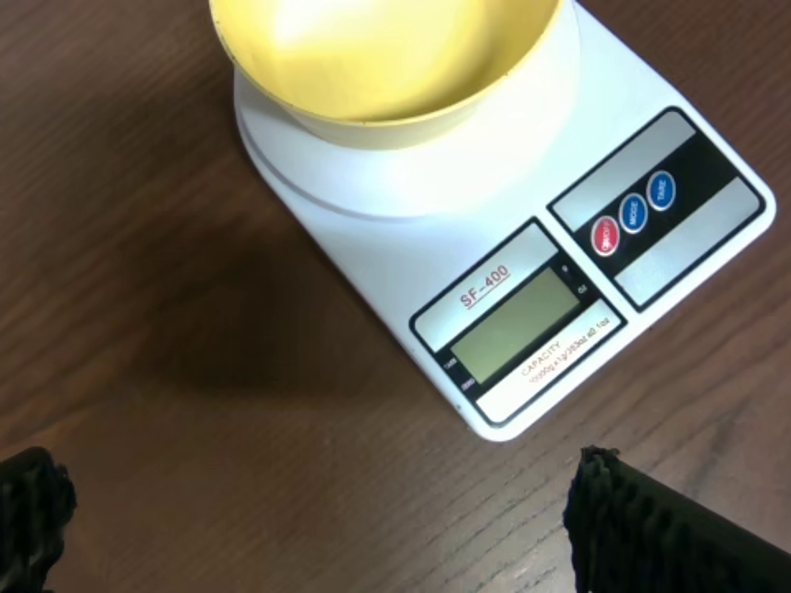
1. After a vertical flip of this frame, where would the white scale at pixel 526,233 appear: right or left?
right
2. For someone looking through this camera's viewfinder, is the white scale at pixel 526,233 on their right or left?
right
